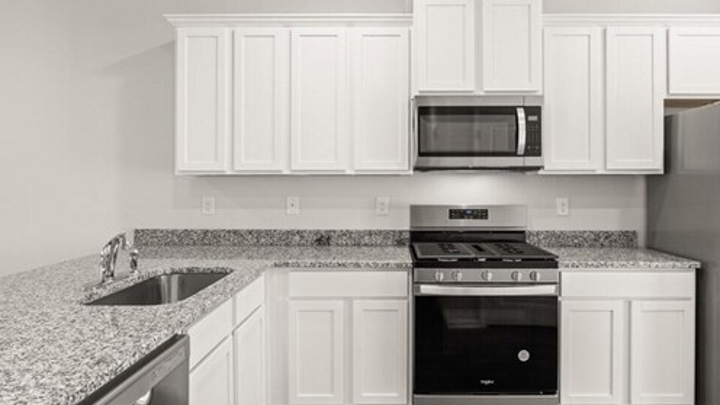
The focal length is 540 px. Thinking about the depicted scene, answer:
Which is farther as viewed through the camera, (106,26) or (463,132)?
(106,26)

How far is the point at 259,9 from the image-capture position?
11.7 feet

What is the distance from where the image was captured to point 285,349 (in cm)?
293

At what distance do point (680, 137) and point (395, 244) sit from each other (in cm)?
181

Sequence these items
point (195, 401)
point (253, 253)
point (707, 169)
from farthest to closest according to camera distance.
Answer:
1. point (253, 253)
2. point (707, 169)
3. point (195, 401)

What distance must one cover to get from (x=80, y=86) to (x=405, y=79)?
2165 mm

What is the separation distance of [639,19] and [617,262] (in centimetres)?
143

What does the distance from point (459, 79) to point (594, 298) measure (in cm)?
142

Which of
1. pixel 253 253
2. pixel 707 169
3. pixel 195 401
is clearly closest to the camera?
pixel 195 401

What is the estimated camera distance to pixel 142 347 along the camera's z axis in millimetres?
1400

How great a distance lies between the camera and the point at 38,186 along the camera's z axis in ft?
12.1

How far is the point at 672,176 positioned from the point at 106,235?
3.57 metres

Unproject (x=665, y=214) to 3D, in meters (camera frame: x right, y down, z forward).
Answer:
(1.84, 0.07, 3.13)

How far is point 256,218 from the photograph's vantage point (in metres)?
3.59

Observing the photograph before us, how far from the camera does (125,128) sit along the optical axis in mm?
3621

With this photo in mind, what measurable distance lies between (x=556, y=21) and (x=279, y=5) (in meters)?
1.77

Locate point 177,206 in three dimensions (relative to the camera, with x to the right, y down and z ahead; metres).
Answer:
(-1.19, 0.03, 3.62)

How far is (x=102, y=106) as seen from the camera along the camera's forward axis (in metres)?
3.63

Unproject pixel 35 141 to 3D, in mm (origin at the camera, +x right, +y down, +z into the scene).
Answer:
(-2123, -404, 3665)

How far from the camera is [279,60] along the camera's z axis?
316 cm

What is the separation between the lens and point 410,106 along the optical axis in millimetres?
3125

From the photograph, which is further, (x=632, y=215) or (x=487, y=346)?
(x=632, y=215)

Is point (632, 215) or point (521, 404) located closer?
point (521, 404)
